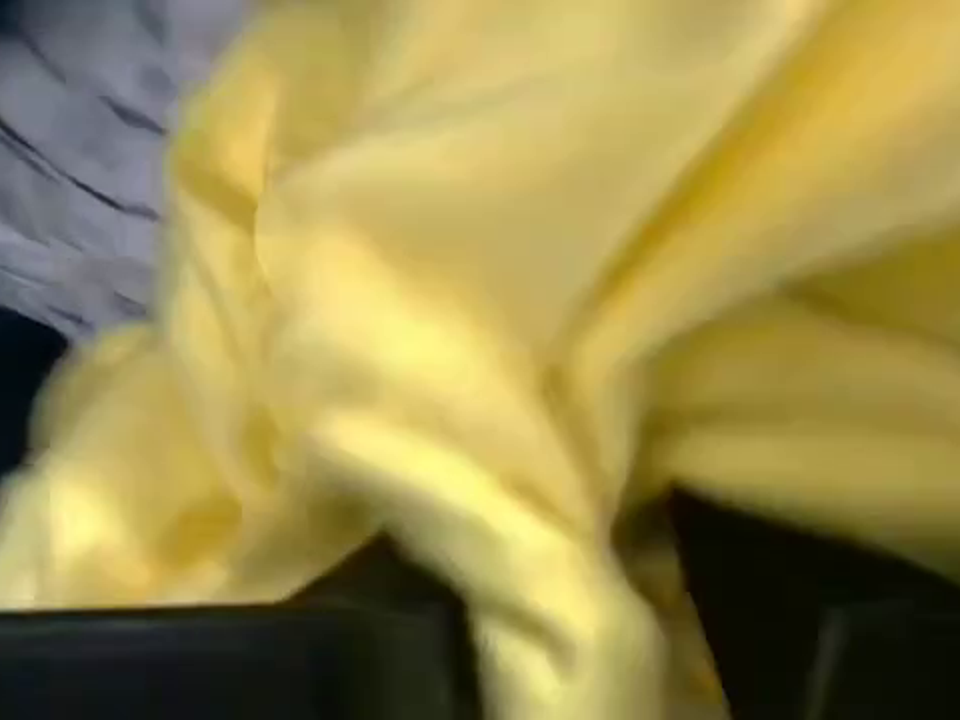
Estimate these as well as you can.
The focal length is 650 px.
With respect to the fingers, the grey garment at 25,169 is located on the left.
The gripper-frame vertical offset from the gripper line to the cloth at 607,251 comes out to 40 mm up.
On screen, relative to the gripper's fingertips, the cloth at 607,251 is higher.
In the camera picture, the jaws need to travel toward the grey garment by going up.
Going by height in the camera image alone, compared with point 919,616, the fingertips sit higher.
